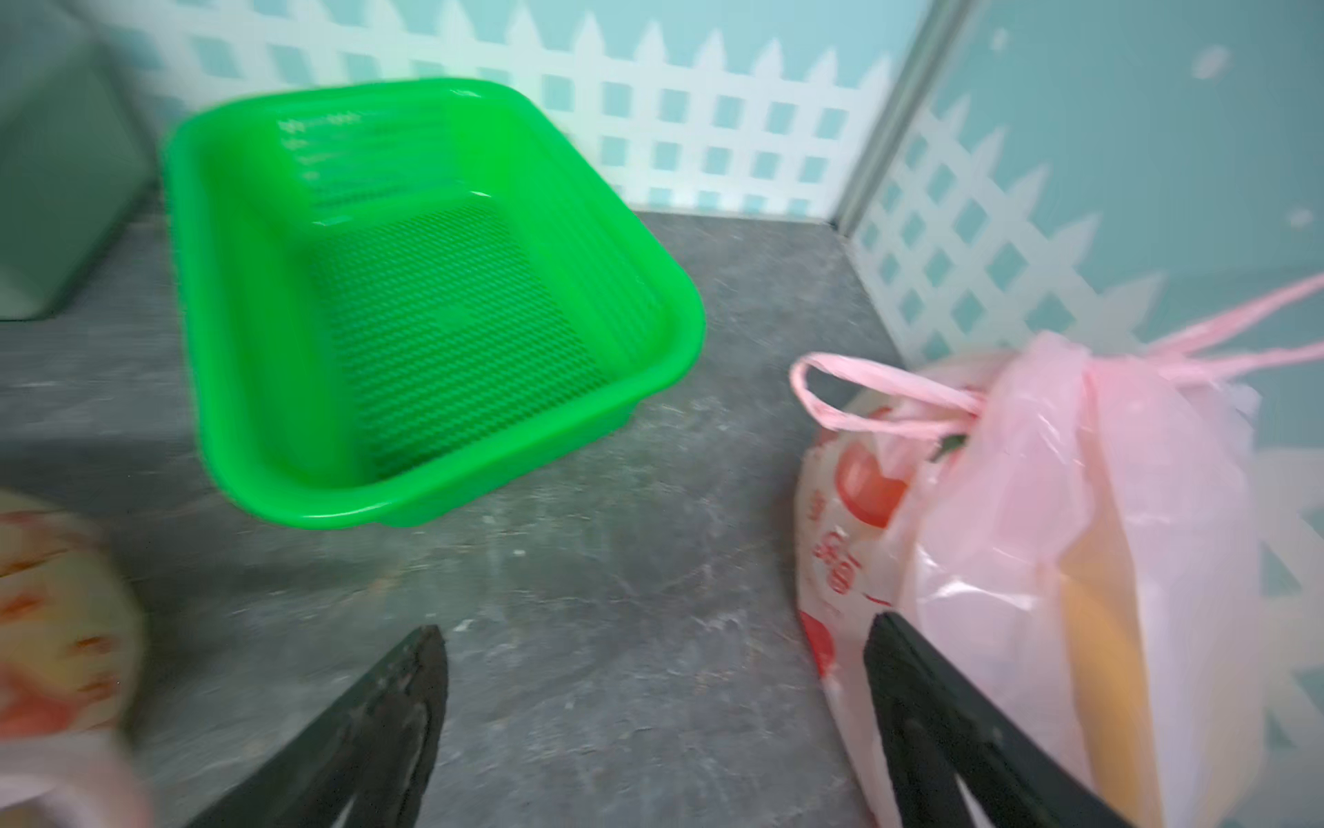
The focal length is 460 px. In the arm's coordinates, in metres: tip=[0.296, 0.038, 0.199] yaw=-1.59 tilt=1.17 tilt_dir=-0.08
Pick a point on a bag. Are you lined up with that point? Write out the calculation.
Bag: at (1022, 498)
Going straight down, the gripper lands at: (602, 757)
Error right in the image ≈ 0.154 m
Error up in the image ≈ 0.069 m
Image right, in the arm's axes = (cos(yaw), sin(yaw)) = (cos(-1.59), sin(-1.59)) = (-0.019, -1.000)
Image up, in the arm's axes = (-sin(yaw), cos(yaw)) = (1.000, -0.019)
Move = error right × image right + error up × image up = 0.154 × (-0.019, -1.000) + 0.069 × (1.000, -0.019) = (0.066, -0.155) m
Target = tip + move = (0.296, 0.038) + (0.066, -0.155) = (0.362, -0.117) m
Length of the move = √(0.066² + (-0.155)²) = 0.168 m
Lined up (within 0.02 m)? 0.168 ≥ 0.02, so no
